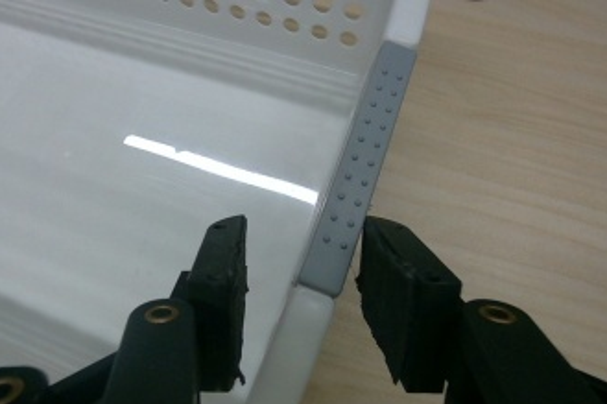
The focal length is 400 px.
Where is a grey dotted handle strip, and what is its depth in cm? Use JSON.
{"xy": [344, 213], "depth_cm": 10.2}
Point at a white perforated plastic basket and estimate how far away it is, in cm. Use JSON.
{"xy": [102, 124], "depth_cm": 21.5}
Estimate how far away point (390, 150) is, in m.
0.199
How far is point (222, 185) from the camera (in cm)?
19.7
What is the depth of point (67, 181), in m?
0.203
